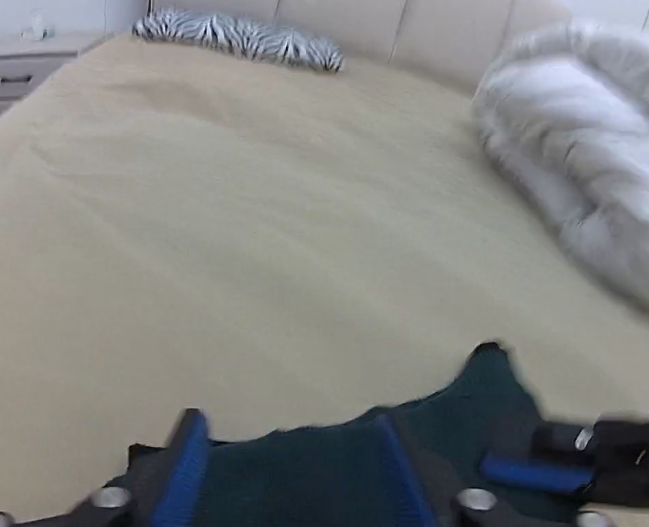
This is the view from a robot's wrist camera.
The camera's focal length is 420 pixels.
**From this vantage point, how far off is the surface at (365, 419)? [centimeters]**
Around 22.1 centimeters.

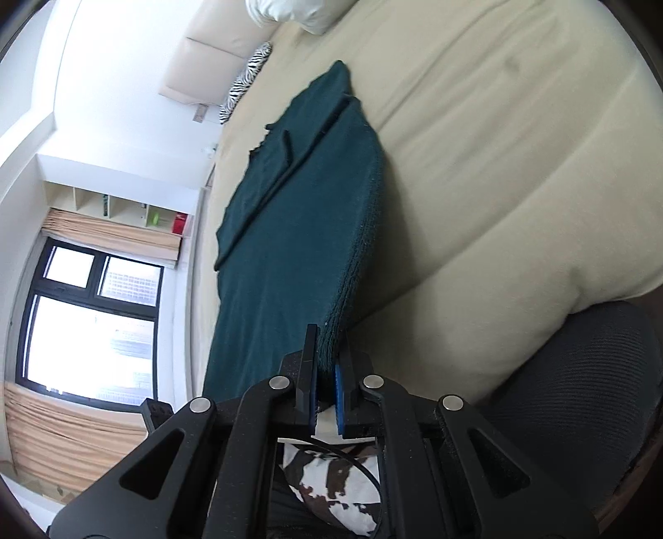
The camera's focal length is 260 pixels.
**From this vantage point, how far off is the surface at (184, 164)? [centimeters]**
Around 207.9 centimeters.

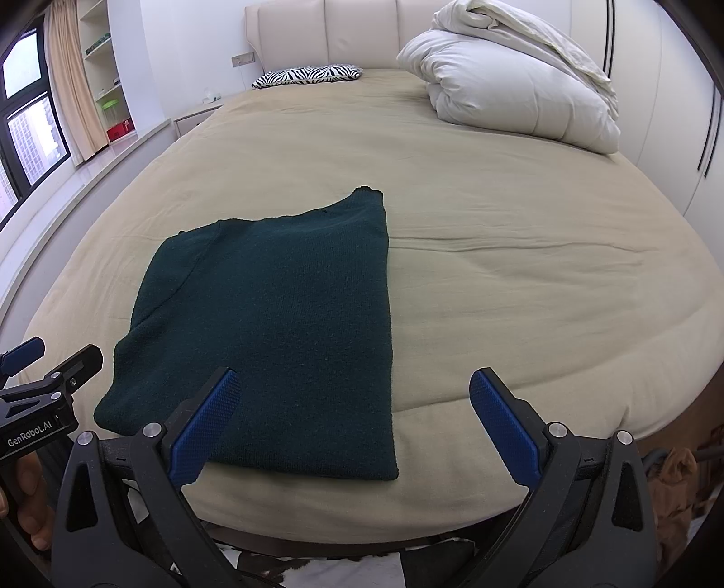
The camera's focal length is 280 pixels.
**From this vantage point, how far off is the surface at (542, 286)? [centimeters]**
Around 21.5 centimeters.

